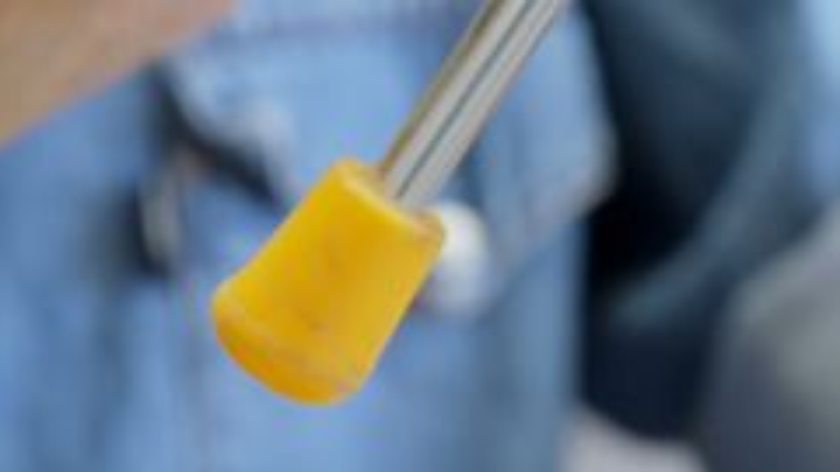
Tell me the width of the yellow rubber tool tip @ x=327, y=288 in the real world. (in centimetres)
2.4
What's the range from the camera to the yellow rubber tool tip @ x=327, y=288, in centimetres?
92.6
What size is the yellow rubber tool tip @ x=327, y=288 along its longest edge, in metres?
0.036
